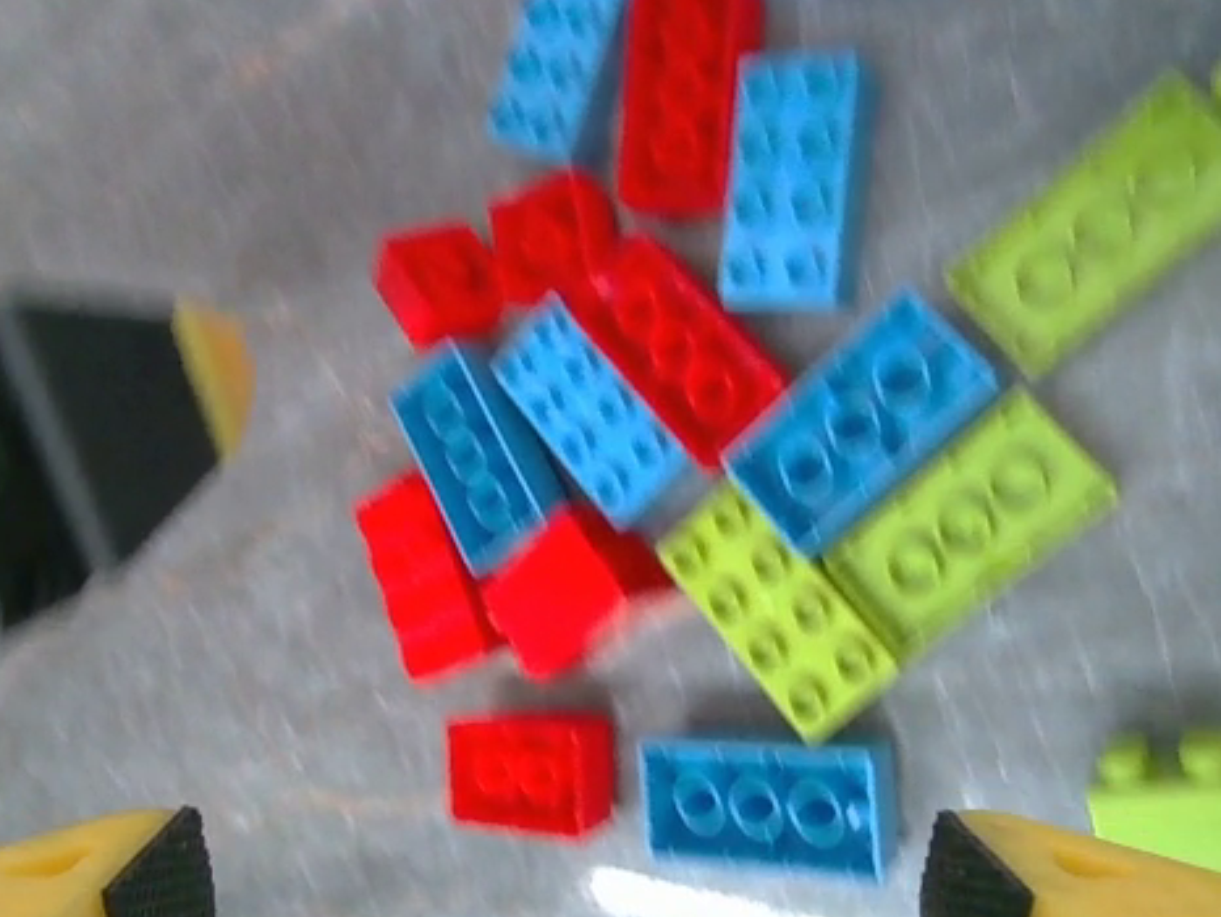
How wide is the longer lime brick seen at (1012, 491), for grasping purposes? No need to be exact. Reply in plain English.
The longer lime brick seen at (1012, 491) measures 32 millimetres across.
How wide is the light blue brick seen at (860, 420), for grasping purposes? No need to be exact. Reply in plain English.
The light blue brick seen at (860, 420) measures 34 millimetres across.
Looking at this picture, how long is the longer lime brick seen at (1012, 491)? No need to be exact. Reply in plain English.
In real life, the longer lime brick seen at (1012, 491) is about 64 millimetres long.
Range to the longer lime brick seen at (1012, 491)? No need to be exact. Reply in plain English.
By my estimate, the longer lime brick seen at (1012, 491) is 244 millimetres from the camera.
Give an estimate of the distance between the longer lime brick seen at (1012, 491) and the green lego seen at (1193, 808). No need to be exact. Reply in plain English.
The real-world distance between the longer lime brick seen at (1012, 491) and the green lego seen at (1193, 808) is approximately 77 millimetres.
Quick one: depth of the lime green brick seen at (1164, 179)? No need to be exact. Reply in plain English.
The depth of the lime green brick seen at (1164, 179) is 228 millimetres.
